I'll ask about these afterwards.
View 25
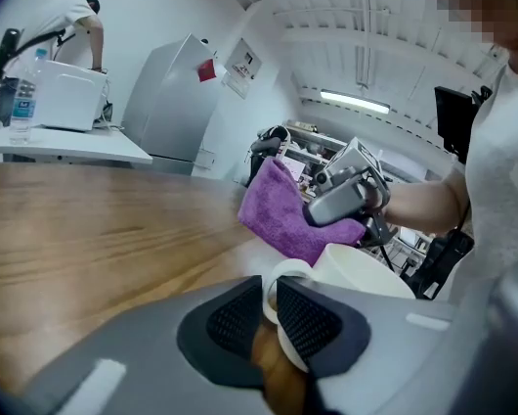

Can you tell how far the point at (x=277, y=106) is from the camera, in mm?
2388
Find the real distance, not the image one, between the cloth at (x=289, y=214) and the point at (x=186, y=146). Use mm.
1224
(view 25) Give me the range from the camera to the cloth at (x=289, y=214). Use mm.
123
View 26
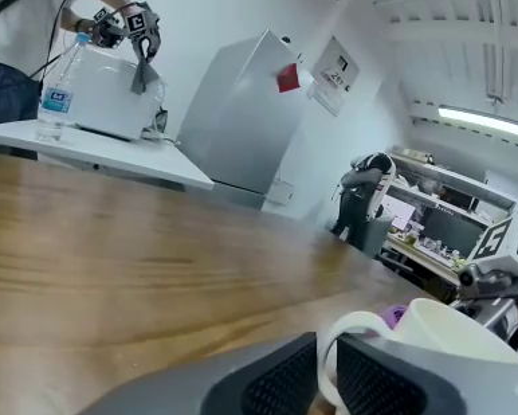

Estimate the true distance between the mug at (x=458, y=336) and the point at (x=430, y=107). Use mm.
3967
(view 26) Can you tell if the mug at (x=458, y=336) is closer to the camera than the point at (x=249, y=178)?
Yes
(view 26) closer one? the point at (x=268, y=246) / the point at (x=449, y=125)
point at (x=268, y=246)
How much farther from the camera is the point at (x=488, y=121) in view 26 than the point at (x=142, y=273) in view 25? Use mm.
1202
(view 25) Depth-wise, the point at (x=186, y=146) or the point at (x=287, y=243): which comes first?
point at (x=287, y=243)
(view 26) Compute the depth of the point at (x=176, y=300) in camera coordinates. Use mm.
162
